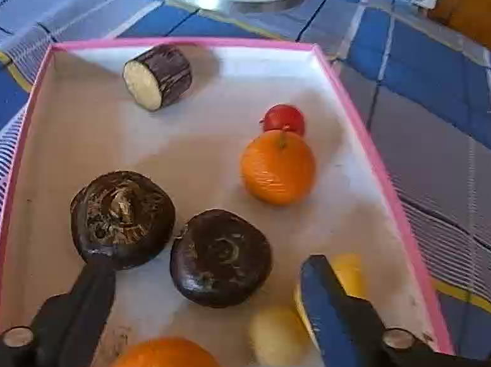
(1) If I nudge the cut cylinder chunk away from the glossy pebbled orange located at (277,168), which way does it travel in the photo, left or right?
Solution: left
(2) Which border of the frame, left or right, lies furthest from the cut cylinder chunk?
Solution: right
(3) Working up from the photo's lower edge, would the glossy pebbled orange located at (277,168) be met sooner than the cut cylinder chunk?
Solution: yes
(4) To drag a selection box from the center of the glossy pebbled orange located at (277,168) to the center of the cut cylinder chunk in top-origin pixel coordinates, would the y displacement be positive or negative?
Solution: negative
